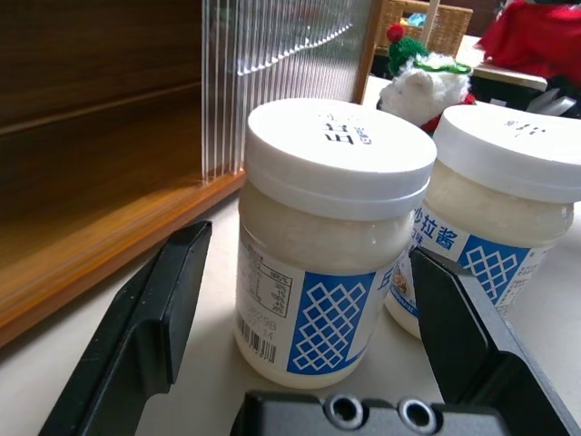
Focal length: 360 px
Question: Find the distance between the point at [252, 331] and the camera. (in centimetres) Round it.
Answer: Close to 12 centimetres.

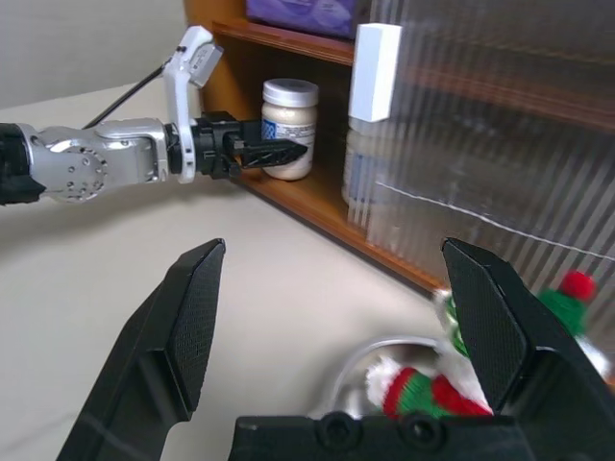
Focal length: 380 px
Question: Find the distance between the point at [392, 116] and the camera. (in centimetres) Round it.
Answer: Close to 26 centimetres.

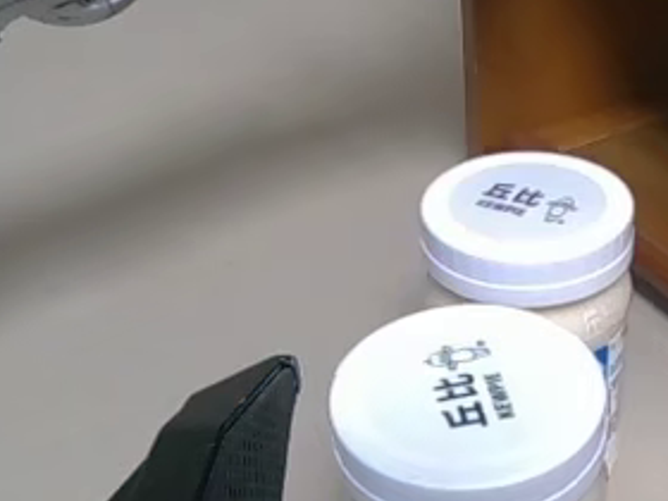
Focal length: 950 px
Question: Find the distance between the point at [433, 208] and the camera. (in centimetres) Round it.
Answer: Close to 25 centimetres.

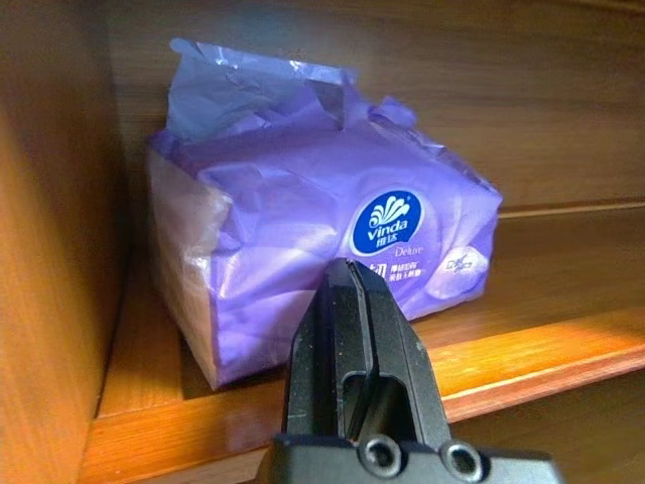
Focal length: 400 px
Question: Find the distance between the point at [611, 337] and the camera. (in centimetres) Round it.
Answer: Close to 18 centimetres.

